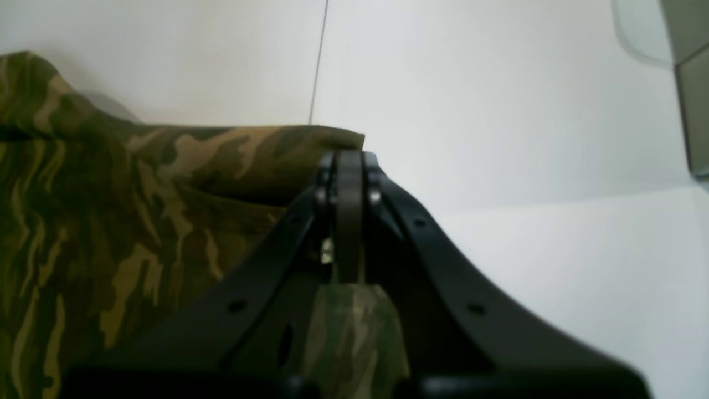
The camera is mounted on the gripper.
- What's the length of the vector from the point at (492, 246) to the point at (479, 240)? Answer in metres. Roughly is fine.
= 0.01
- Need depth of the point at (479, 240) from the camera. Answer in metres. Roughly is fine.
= 0.23
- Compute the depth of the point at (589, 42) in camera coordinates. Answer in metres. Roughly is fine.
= 0.28
